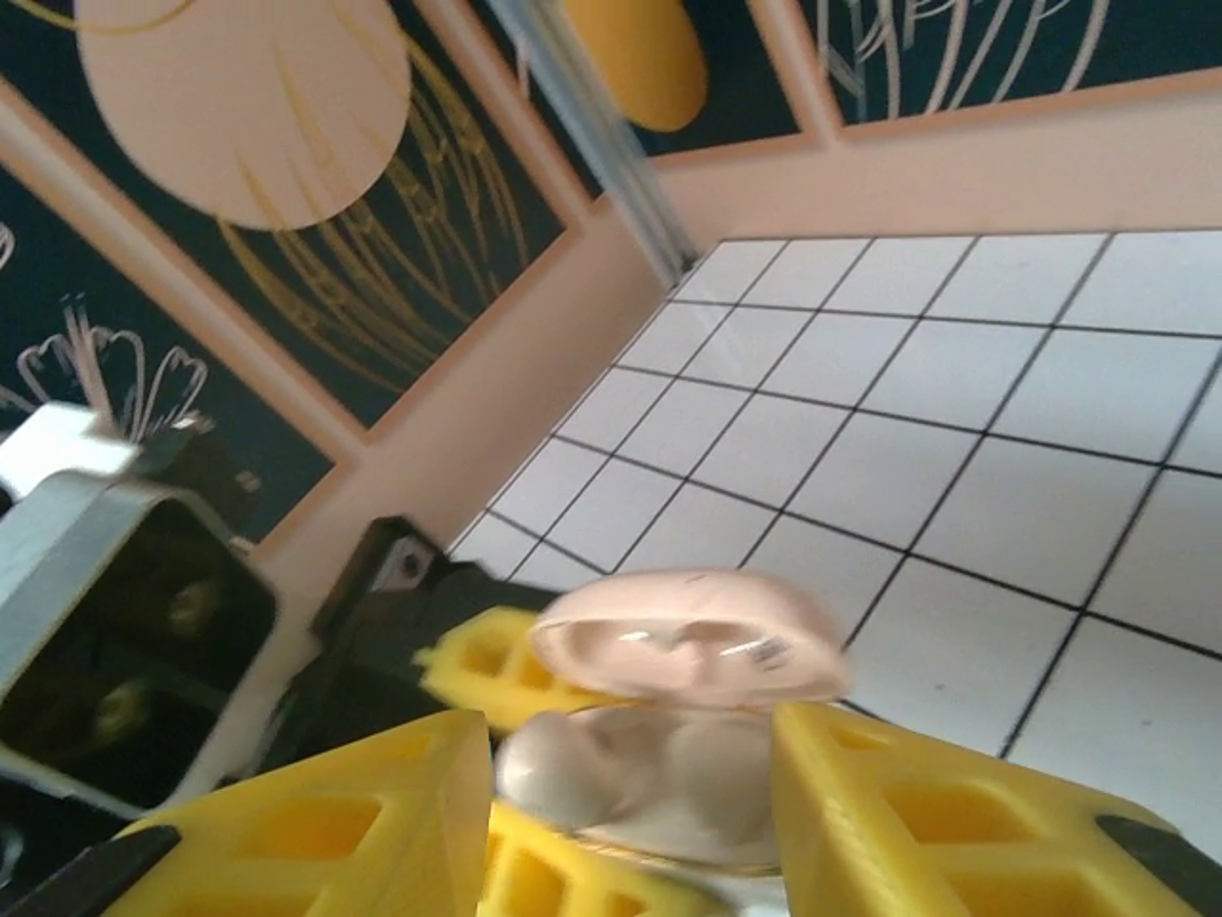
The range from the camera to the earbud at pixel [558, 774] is 106 mm.
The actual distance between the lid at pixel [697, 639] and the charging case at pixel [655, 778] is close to 21 mm.
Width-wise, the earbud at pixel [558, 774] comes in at 19 mm.
